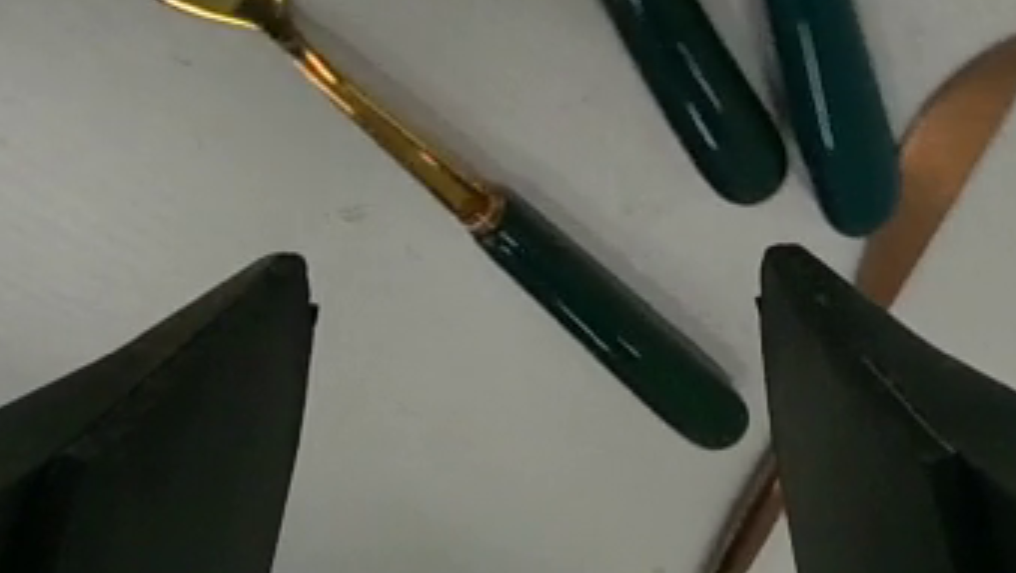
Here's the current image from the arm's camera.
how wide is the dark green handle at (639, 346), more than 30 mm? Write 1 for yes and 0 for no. 0
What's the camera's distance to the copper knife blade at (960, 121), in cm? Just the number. 21
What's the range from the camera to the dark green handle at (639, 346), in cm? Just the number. 24
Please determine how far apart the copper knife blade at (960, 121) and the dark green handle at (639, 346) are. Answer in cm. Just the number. 8
